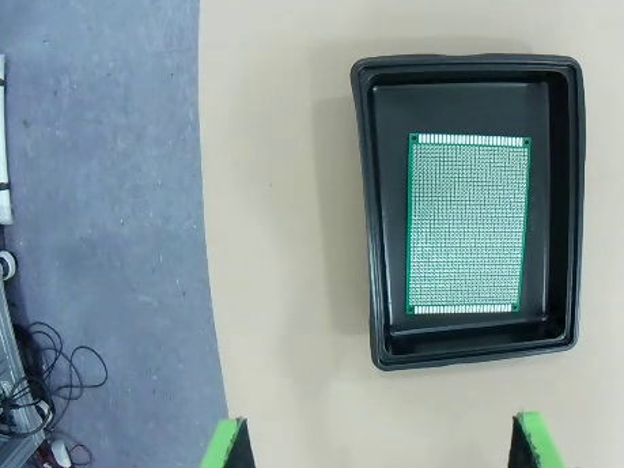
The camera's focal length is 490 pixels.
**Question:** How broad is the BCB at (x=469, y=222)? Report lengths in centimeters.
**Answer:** 8.1 cm

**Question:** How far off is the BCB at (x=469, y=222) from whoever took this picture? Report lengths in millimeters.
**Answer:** 315 mm

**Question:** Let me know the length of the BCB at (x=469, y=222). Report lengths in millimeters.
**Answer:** 118 mm

